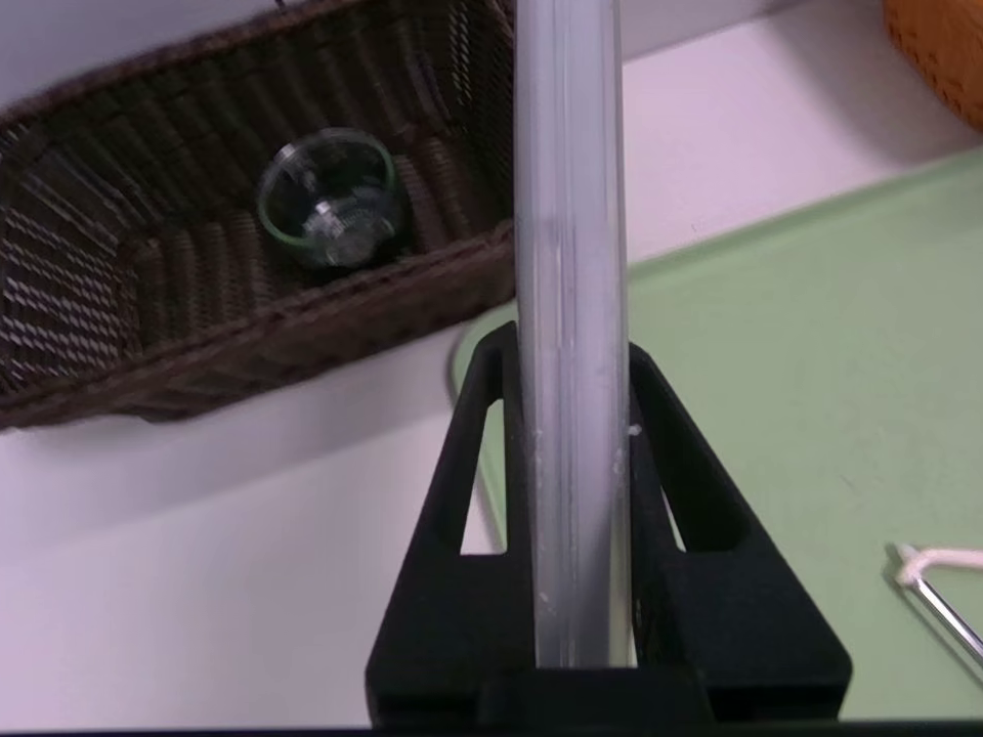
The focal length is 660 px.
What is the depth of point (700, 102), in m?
0.420
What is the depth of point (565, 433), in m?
0.078
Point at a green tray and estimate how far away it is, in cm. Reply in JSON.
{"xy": [904, 341], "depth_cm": 32.3}
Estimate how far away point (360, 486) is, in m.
0.342
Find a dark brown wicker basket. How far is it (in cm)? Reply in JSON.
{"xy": [130, 308], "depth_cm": 38.9}
